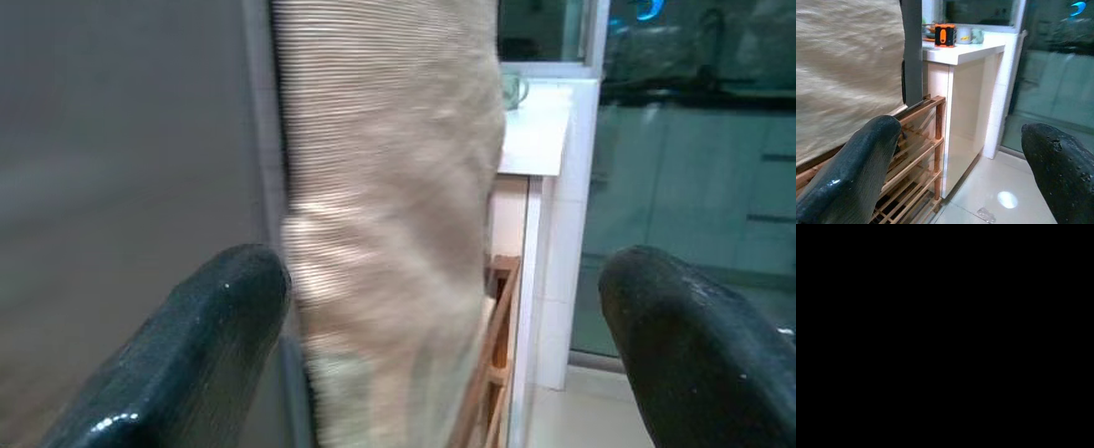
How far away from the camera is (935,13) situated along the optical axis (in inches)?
45.61

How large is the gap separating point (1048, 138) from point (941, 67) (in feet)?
2.018

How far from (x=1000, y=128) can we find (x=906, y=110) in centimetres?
74.6

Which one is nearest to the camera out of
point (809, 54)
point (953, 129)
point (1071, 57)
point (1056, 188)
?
point (1056, 188)

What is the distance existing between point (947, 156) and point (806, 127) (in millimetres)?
571

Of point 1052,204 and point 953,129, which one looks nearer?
point 1052,204

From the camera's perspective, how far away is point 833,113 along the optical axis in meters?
0.359

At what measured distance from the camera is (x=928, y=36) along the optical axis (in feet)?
2.911

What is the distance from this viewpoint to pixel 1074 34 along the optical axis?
0.978 meters

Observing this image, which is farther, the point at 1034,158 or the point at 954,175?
the point at 954,175

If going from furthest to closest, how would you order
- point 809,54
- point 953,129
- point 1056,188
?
1. point 953,129
2. point 809,54
3. point 1056,188

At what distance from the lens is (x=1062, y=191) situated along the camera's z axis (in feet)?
0.228

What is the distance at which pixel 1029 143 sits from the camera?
91mm

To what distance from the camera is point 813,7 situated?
29.3 cm

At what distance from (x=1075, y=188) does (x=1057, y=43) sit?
118.0cm

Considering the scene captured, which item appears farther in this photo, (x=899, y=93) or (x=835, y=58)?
(x=899, y=93)

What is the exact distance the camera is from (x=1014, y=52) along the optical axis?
3.191ft

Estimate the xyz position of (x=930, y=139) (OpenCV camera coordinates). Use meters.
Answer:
(-0.058, 0.122, 0.763)

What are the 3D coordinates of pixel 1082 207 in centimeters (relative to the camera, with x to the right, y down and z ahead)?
(4.5, 3.2, 6.2)

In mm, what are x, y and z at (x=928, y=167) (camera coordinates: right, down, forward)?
(-71, 250, 817)

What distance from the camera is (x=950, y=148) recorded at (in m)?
0.814

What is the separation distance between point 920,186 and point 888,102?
1.608 feet

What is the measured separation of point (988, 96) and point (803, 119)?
0.844 metres
